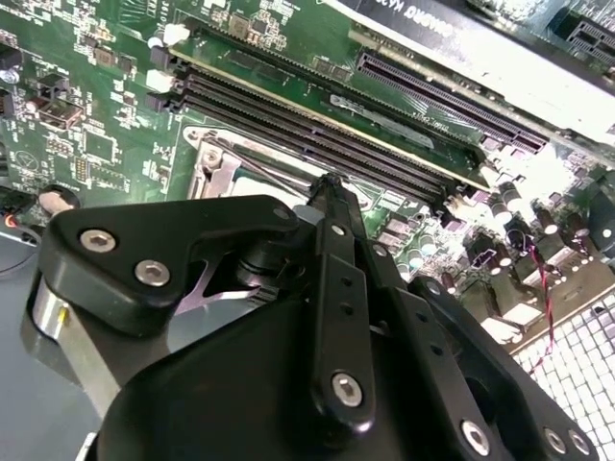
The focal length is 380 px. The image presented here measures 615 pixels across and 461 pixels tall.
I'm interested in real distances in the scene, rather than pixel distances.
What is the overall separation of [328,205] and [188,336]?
0.532 feet

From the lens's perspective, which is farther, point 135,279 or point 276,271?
point 276,271

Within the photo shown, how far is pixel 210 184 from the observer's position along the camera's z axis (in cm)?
20.1

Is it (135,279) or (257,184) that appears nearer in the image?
(135,279)

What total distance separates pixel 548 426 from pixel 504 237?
14.8 cm

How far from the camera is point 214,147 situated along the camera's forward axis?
187mm

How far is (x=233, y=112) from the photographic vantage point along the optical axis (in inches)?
6.91

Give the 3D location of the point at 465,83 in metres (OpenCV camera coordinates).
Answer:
(0.039, -0.035, 0.093)

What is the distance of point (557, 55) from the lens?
9.1cm

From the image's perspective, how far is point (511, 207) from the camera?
7.45 inches

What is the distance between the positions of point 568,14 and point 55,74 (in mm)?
218

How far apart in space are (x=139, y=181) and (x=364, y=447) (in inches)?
7.56

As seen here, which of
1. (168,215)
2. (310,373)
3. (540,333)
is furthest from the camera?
(540,333)

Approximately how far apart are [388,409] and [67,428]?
0.619 feet

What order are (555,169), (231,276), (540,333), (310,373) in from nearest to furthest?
(310,373) → (231,276) → (555,169) → (540,333)

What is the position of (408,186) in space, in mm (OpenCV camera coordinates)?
(52, -20, 191)

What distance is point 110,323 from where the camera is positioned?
0.235 ft

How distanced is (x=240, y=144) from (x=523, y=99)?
0.424 ft

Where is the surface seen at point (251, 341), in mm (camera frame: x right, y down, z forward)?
(-11, 22, 74)

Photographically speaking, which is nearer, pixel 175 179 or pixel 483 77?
pixel 483 77

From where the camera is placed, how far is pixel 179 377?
0.061m

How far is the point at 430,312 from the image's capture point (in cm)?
9.8

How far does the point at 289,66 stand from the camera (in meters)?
0.158
